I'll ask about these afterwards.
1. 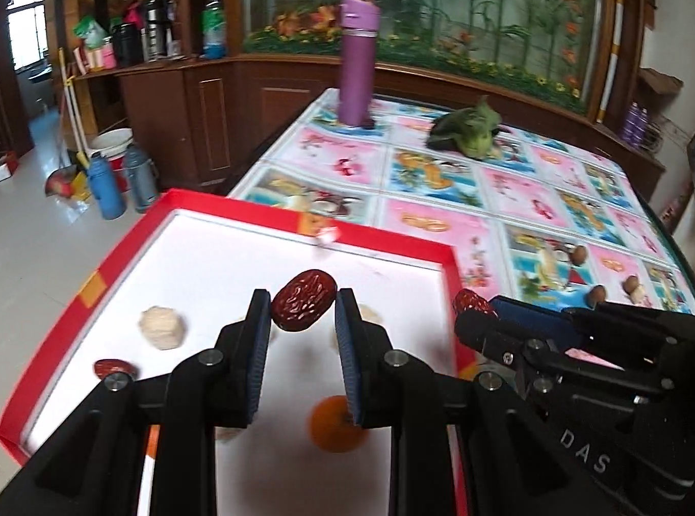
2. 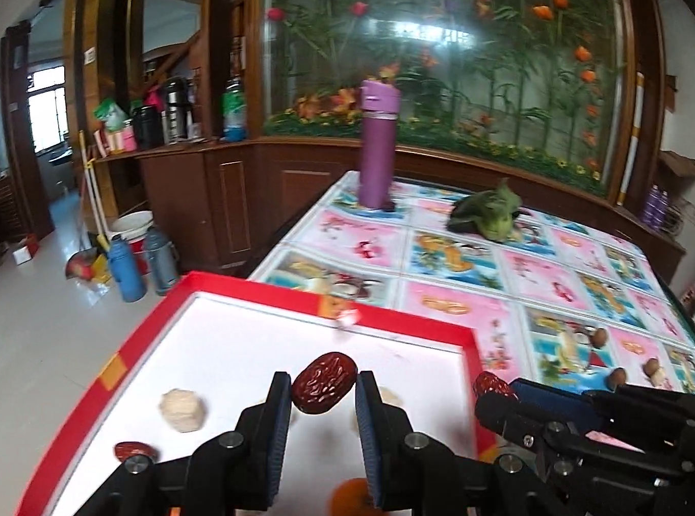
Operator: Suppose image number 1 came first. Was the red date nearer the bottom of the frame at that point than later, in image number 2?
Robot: no
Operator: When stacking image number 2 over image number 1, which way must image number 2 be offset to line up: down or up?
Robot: up
